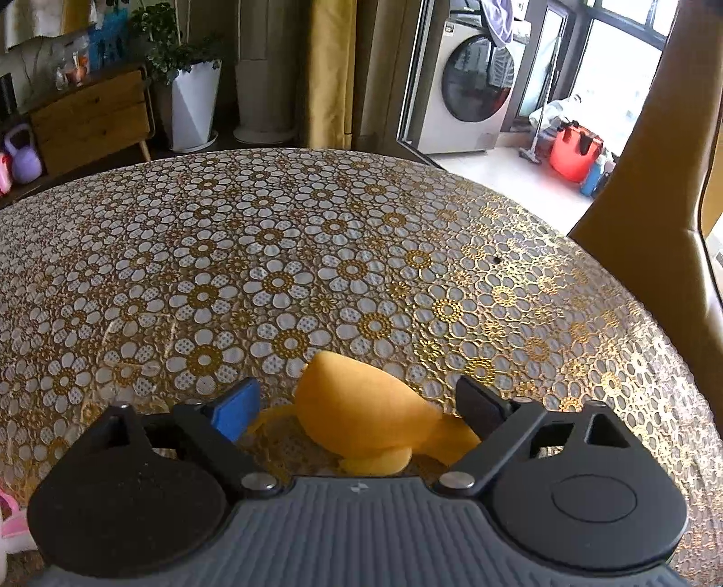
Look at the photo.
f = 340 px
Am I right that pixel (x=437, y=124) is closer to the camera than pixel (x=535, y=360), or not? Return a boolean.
false

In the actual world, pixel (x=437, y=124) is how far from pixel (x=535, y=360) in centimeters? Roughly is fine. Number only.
145

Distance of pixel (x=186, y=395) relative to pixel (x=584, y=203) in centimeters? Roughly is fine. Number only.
201

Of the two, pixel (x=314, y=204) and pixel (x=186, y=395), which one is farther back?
pixel (x=314, y=204)

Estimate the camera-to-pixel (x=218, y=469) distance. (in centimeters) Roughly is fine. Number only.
6

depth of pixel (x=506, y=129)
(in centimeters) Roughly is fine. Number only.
169

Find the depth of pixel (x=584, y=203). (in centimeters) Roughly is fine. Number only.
152

